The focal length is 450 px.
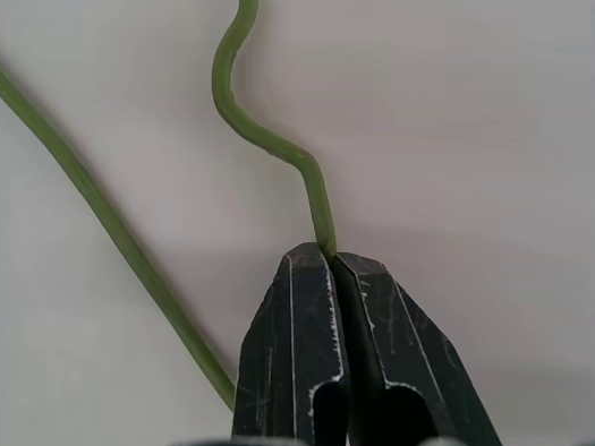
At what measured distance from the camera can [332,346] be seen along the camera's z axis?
6.3 cm

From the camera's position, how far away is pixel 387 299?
0.235 ft

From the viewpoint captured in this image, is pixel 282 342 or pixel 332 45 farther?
pixel 332 45

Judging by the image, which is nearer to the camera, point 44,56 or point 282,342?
point 282,342

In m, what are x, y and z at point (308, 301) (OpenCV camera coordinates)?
(0.002, 0.012, 0.070)

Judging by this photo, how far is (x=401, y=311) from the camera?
0.070 m

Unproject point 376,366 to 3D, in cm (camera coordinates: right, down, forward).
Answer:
(1.1, 2.0, 6.2)

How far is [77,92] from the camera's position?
0.104 m

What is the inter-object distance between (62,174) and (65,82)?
2.2 centimetres

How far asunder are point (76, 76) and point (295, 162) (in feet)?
0.179

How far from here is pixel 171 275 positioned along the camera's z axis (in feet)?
0.357

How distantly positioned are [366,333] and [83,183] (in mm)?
76

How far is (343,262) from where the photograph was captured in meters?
0.084

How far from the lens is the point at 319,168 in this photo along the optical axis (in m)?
0.103

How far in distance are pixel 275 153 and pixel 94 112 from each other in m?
0.044

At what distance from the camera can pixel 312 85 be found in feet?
0.333

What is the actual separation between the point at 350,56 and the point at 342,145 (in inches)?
0.79

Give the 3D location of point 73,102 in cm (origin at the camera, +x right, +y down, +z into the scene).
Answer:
(-5.2, -2.8, 10.5)

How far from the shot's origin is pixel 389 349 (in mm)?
63

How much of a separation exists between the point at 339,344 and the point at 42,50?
9.5 centimetres

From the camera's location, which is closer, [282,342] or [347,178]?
[282,342]
